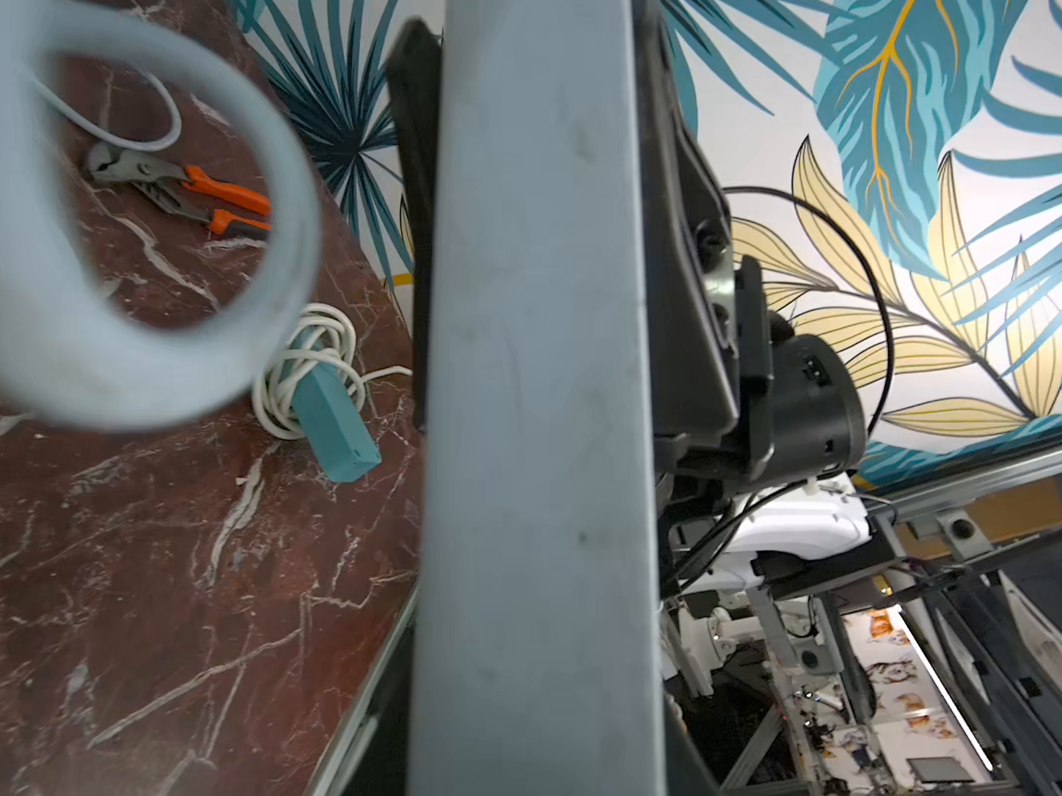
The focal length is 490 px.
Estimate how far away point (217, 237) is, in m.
0.480
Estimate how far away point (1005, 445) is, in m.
0.665
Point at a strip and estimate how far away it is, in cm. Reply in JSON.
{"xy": [537, 374], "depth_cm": 5.8}
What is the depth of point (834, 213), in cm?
61.3
